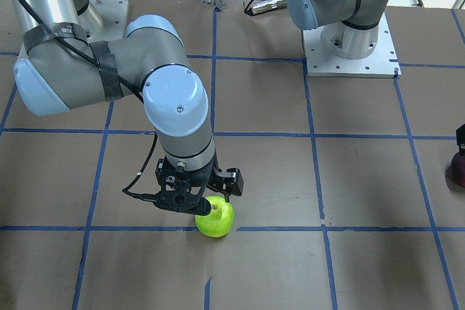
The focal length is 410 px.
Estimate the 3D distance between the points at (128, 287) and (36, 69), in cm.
44.8
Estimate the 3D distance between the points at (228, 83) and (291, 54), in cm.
20.2
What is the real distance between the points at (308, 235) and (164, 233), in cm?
30.0
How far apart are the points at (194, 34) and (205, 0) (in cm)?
11.7
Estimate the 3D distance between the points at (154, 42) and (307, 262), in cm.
51.8
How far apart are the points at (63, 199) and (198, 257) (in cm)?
31.8
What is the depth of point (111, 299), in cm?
77.4
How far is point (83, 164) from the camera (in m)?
0.915
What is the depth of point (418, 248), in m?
0.854
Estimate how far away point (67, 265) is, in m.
0.803
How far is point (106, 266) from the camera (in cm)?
80.3
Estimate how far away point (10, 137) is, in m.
0.943
